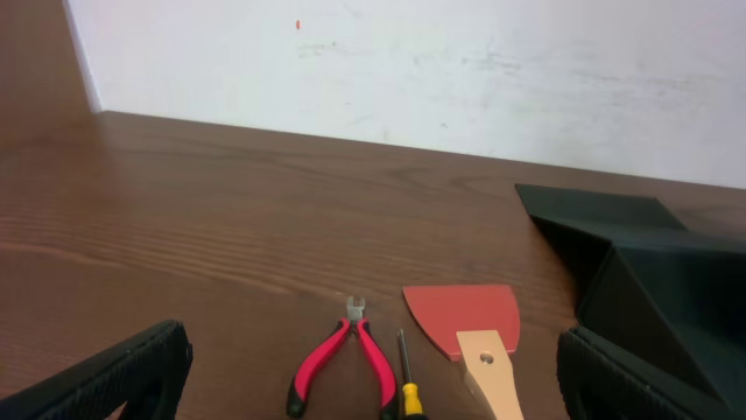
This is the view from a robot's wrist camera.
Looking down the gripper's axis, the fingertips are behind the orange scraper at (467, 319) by 16.5 centimeters.
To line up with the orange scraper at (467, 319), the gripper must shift right.
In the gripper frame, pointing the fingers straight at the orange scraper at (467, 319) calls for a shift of 7.4 centimeters to the right and 14.0 centimeters down.
